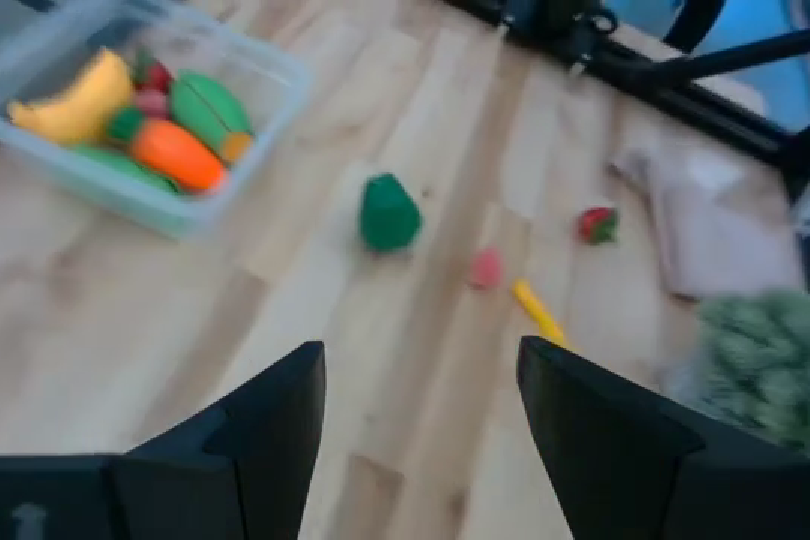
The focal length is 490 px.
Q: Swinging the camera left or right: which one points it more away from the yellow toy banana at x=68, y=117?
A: right
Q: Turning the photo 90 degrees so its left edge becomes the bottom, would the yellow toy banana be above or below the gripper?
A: below
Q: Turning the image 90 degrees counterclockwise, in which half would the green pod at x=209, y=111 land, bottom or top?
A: bottom
